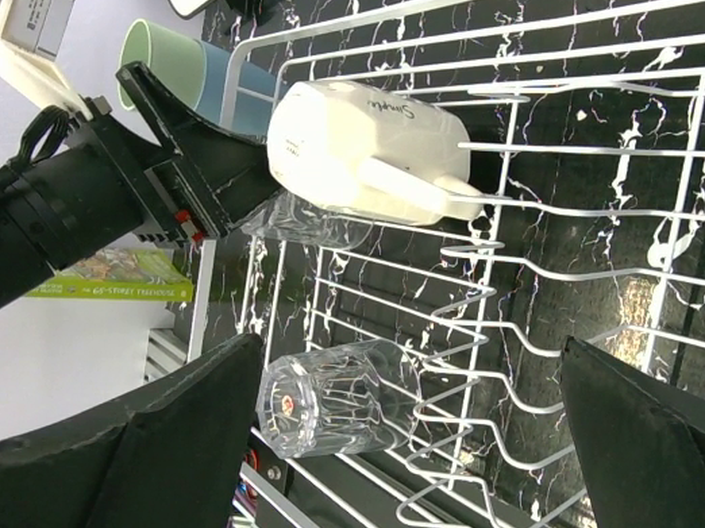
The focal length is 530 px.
* **required lateral move for the cream handled mug at <363, 151>:** Left
